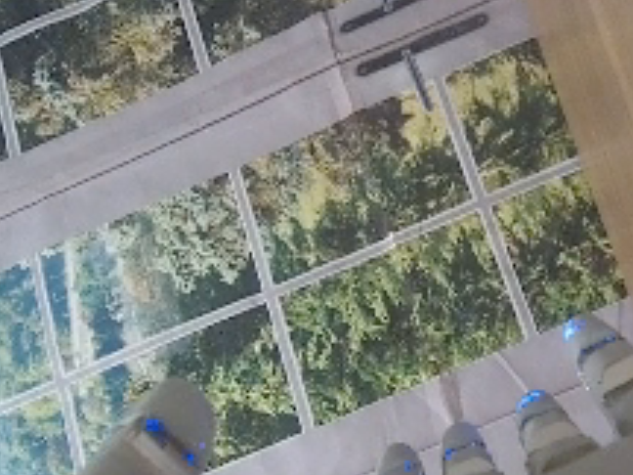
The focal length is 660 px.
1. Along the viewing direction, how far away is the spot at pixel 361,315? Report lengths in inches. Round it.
22
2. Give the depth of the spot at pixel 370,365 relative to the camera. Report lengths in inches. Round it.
21
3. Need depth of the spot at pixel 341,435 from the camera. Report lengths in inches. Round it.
21
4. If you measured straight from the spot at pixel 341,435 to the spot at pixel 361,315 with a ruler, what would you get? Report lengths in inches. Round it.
4
